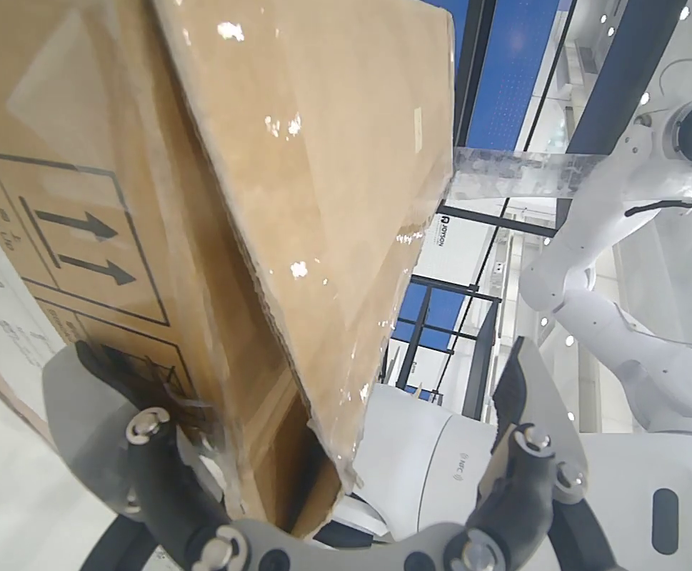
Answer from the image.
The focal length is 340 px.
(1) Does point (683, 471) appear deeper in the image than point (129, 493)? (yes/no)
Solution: Yes.
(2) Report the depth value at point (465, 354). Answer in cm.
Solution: 381.1
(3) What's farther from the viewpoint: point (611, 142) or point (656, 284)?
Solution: point (656, 284)
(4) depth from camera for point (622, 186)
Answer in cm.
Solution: 44.1
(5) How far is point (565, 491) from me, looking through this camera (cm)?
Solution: 7.2
